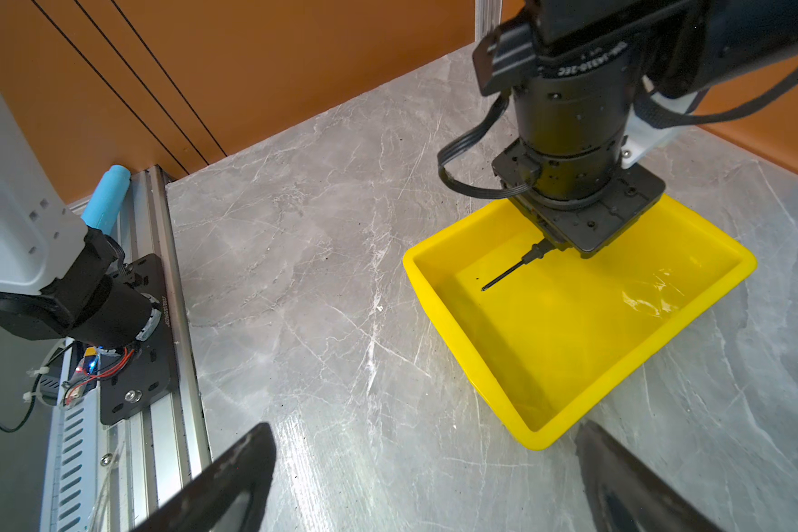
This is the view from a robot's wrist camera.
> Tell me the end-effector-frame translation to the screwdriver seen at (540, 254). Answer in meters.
It's 0.106 meters to the right, 0.030 meters down and 0.189 meters forward in the gripper's frame.
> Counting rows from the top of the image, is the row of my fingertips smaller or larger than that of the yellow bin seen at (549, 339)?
The row number is larger for the fingertips.
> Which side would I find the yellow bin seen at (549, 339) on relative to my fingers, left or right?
From what I can see, right.
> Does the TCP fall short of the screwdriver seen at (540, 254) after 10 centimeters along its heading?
Yes
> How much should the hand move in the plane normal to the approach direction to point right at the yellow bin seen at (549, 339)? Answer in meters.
To line the gripper up with the yellow bin seen at (549, 339) in its own frame, it should move 0.124 meters to the right and 0.110 meters down.
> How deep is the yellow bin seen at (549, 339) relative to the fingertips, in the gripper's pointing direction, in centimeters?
Approximately 17.5 centimeters.
